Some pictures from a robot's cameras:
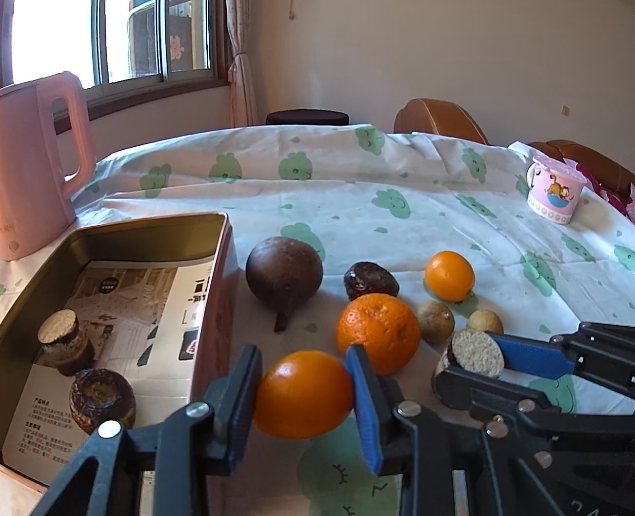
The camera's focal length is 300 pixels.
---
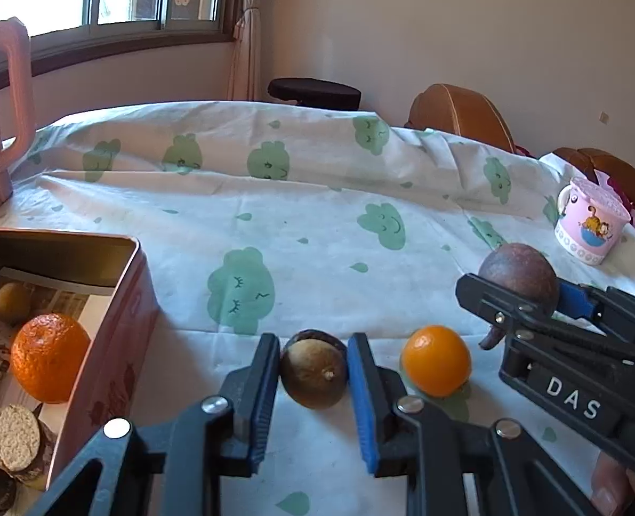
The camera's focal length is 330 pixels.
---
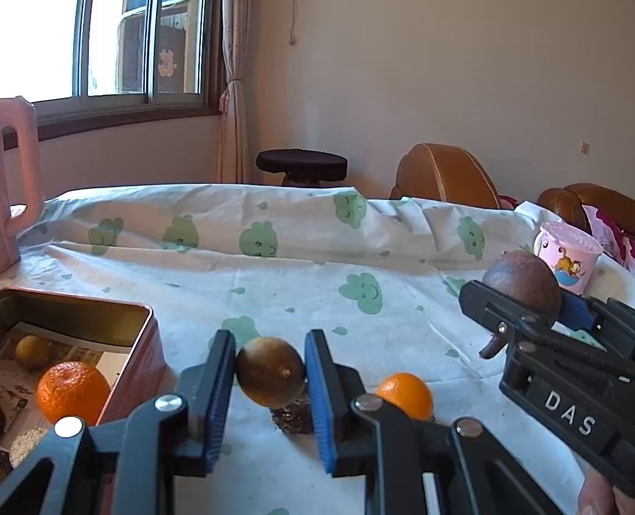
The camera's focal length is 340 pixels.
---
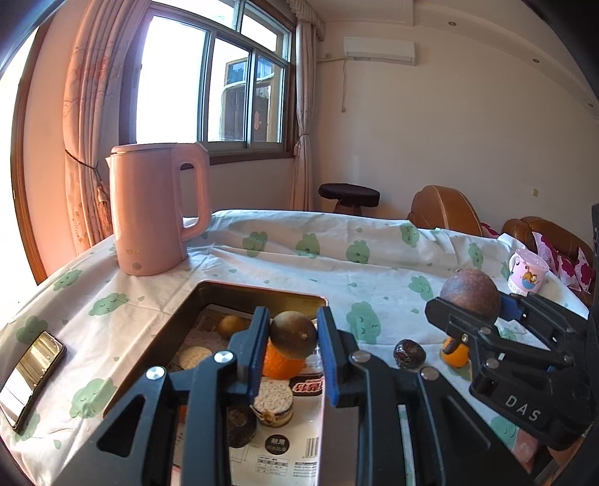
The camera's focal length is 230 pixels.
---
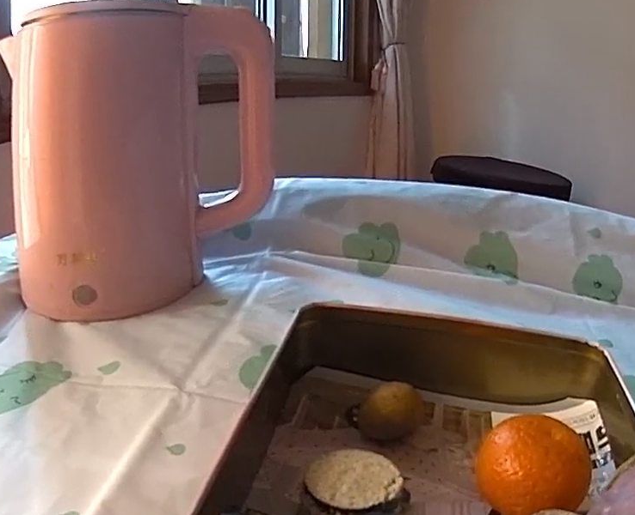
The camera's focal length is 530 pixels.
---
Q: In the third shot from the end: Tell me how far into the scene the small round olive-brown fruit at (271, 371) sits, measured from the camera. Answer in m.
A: Maybe 0.109 metres.
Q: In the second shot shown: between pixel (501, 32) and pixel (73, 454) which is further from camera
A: Farther: pixel (501, 32)
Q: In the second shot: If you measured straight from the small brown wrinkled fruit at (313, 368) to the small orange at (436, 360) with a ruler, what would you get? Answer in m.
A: Estimated: 0.074 metres.
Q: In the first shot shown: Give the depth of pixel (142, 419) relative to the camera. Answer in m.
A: 0.120 metres.
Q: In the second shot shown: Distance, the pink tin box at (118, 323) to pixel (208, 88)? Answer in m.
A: Roughly 2.104 metres.
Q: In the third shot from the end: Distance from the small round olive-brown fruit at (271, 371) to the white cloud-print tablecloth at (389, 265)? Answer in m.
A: Straight line: 0.306 metres.
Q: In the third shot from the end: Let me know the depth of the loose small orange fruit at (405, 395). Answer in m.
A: The depth is 0.183 metres.
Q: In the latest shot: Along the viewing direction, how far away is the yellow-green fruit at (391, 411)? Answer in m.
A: It's roughly 0.211 metres from the lens.
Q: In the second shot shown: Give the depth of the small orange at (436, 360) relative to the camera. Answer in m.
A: 0.151 metres, roughly.
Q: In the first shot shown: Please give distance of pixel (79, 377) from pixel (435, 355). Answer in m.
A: Approximately 0.203 metres.
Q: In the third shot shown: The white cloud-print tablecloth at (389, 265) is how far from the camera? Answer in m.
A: About 0.395 metres from the camera.
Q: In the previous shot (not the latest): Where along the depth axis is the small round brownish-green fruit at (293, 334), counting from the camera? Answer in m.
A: That's 0.110 metres.
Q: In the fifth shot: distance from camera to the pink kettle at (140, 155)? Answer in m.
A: Around 0.326 metres.
